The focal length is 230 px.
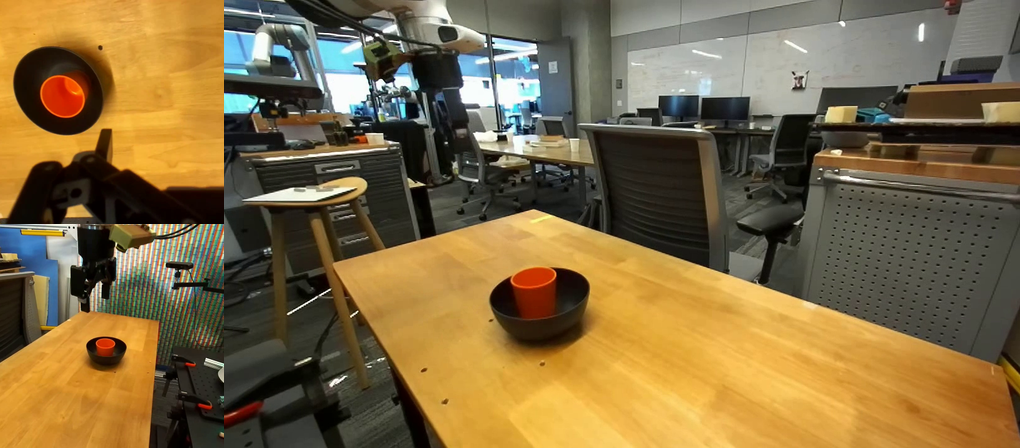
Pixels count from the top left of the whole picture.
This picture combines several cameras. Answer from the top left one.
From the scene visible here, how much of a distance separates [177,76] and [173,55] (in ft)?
0.14

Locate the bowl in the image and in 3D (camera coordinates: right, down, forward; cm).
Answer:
[29,83], at (-16.1, -5.5, 46.4)

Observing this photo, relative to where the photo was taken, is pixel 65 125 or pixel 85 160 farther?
pixel 65 125

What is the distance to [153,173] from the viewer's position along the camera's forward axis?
537 mm

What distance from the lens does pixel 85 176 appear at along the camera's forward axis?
0.11 metres

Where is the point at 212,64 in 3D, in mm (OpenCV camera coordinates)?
(185, -87, 405)

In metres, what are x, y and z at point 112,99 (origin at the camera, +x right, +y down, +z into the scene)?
(0.001, -0.026, 0.478)

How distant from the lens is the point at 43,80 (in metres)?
0.48

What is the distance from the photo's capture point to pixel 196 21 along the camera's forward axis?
38.2 centimetres

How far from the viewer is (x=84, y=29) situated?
0.43 meters

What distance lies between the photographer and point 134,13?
39.9 cm

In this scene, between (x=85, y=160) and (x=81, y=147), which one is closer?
(x=85, y=160)

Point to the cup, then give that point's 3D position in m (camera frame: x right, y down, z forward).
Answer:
[58,100], at (-0.105, -0.023, 0.460)

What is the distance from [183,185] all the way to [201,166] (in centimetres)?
7.0

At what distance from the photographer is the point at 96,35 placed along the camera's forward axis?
43.1 centimetres

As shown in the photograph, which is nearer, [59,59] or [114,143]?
[59,59]

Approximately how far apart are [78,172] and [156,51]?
1.148 feet

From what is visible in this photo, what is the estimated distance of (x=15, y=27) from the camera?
459 millimetres

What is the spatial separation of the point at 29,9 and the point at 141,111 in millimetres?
287
